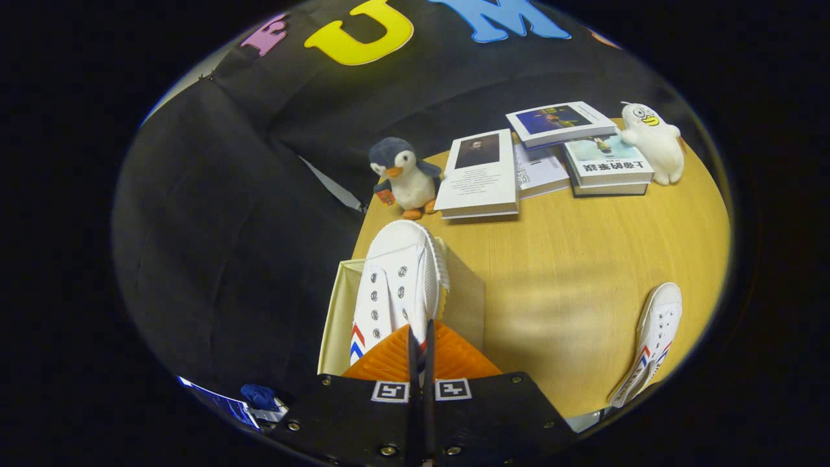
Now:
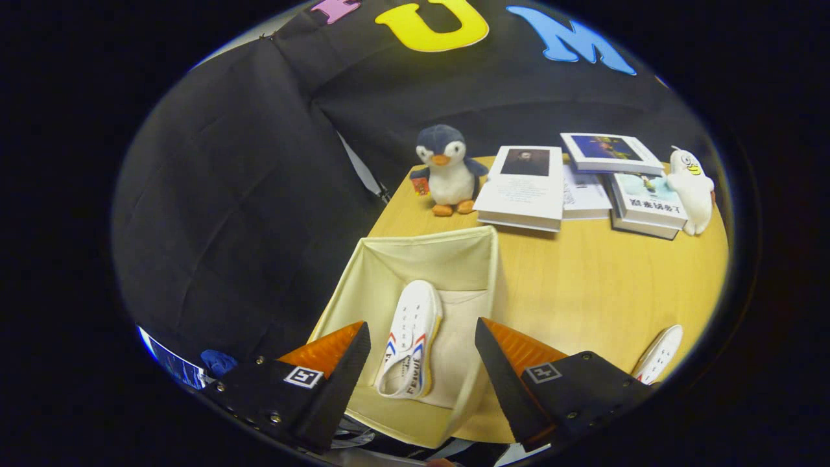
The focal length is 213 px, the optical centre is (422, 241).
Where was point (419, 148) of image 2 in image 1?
[372, 165]
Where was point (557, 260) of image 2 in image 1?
[524, 239]
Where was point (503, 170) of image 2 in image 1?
[457, 164]
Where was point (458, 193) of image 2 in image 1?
[419, 197]
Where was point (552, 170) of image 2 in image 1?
[503, 154]
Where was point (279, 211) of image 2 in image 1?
[269, 245]
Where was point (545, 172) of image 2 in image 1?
[496, 158]
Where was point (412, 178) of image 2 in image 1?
[377, 191]
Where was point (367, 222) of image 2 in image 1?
[352, 238]
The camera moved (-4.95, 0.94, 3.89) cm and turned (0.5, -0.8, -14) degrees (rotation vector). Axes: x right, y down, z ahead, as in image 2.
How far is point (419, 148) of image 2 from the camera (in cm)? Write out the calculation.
Same point in image 1: (372, 165)
Lens distortion: too large to triangulate
Depth by eye ≈ 40.7 cm
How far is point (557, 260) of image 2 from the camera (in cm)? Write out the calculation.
Same point in image 1: (524, 239)
Lens distortion: too large to triangulate
Depth by eye ≈ 32.5 cm
